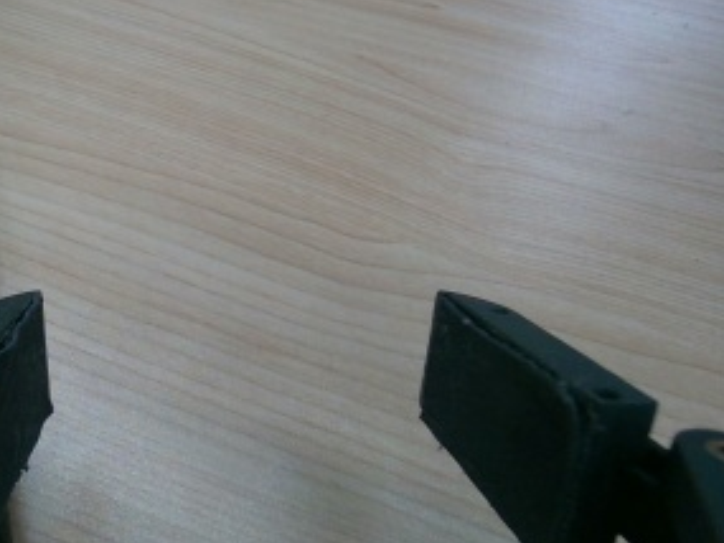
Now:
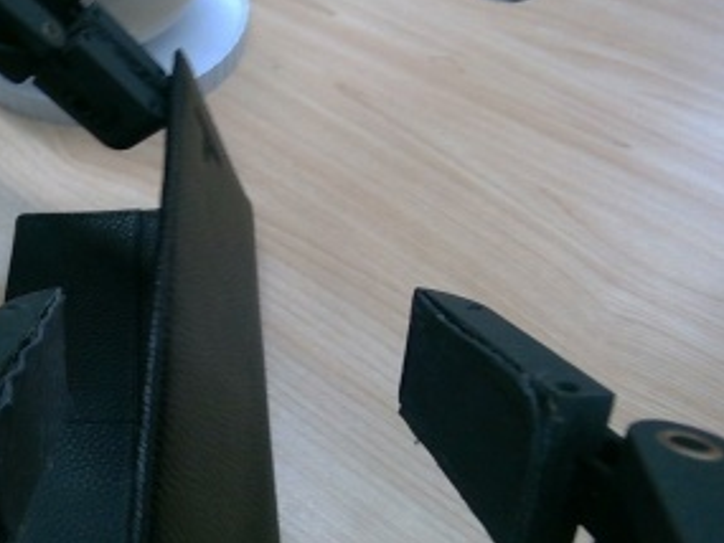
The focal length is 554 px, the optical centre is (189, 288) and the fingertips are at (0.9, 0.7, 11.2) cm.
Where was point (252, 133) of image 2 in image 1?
[2, 50]
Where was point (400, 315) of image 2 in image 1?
[215, 213]
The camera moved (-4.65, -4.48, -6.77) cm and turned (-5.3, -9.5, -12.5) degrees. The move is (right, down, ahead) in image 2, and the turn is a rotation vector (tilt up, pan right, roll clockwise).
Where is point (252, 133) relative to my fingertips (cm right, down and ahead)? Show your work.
Same point in image 1: (2, 50)
Lens distortion: small
Corrected for the turn = (2, 50) rotated by (5.3, 9.5, 12.5) degrees = (154, -30)
Shift in y = -30 - 133 = -163 px
Pixels from centre = -30 - 288 = -318 px
Depth = (focal length × move down - pixels from centre × move ahead) / shift = (554 × (-4.48) - (-318) × (-6.77)) / (-163) = (-2481.92 - 2152.86) / (-163) = -4634.78 / (-163) = 28.4 cm
Right of the camera = (x - centre x) × depth / focal length = (252 - 189) × 28.4 / 554 = 3.2 cm
Down from the camera = (y - centre y) × depth / focal length = (133 - 288) × 28.4 / 554 = -7.9 cm
Offset = (right, down, depth) - fingertips = (3.2, -7.9, 28.4) - (0.9, 0.7, 11.2) = (2.3, -8.6, 17.2) cm
Is that point where the fingertips would close? no
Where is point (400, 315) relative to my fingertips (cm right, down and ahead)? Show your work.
Same point in image 1: (215, 213)
Lens distortion: small
Corrected for the turn = (215, 213) rotated by (5.3, 9.5, 12.5) degrees = (331, 176)
Shift in y = 176 - 315 = -139 px
Pixels from centre = 176 - 288 = -112 px
Depth = (focal length × move down - pixels from centre × move ahead) / shift = (554 × (-4.48) - (-112) × (-6.77)) / (-139) = (-2481.92 - 758.24) / (-139) = -3240.16 / (-139) = 23.3 cm
Right of the camera = (x - centre x) × depth / focal length = (400 - 189) × 23.3 / 554 = 8.9 cm
Down from the camera = (y - centre y) × depth / focal length = (315 - 288) × 23.3 / 554 = 1.1 cm
Offset = (right, down, depth) - fingertips = (8.9, 1.1, 23.3) - (0.9, 0.7, 11.2) = (8.0, 0.4, 12.1) cm
Is that point where the fingertips would close? no
